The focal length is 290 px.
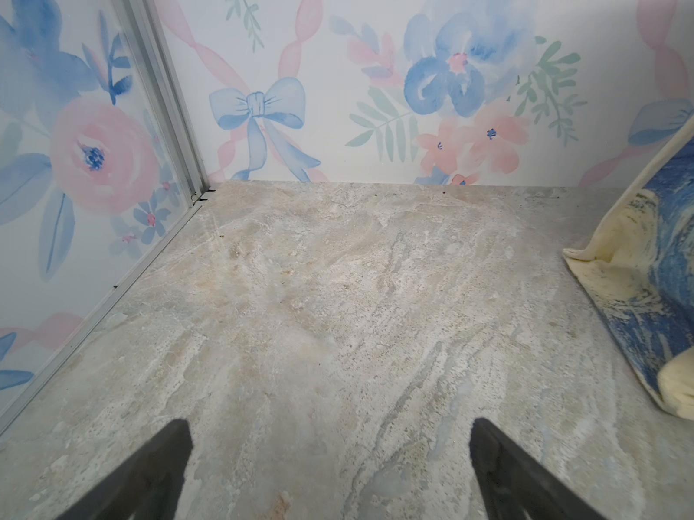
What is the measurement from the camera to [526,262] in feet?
0.974

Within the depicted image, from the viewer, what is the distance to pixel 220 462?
16.8 cm

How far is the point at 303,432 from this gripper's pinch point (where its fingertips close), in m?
0.102

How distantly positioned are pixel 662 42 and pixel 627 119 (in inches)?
2.94

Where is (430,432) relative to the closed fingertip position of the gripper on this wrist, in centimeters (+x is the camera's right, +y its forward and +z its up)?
(5.7, 8.7, -4.8)

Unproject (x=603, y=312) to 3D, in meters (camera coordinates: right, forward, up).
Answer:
(0.204, 0.243, -0.040)

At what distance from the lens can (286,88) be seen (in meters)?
0.398

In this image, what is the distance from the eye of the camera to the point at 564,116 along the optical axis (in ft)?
1.299

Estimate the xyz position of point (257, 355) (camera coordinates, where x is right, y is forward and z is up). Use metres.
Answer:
(-0.070, 0.221, -0.069)

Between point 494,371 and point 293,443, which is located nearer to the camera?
point 293,443

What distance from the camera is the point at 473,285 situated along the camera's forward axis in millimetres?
275

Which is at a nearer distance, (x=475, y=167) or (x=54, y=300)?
(x=54, y=300)

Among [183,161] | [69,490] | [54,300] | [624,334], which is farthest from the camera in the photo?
[183,161]

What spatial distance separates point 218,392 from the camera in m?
0.200

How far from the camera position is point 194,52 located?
38.2 centimetres

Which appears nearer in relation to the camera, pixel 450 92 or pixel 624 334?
pixel 624 334

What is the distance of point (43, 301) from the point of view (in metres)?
0.263

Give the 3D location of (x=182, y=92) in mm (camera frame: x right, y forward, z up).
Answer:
(-238, 411, 226)

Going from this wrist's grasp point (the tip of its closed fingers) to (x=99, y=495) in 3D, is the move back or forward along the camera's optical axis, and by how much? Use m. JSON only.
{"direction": "back", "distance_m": 0.034}

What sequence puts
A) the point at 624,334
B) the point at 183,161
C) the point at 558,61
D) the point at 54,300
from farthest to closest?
the point at 183,161 > the point at 558,61 > the point at 54,300 > the point at 624,334

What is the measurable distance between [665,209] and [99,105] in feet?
1.723

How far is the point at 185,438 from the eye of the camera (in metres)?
0.088

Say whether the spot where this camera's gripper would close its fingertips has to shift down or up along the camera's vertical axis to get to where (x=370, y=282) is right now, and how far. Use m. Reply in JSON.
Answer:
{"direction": "up", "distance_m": 0.032}

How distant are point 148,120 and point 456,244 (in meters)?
0.428

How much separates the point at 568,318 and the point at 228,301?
0.290m

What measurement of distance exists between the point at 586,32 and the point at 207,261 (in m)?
0.489

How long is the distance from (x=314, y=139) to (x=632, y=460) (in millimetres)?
432
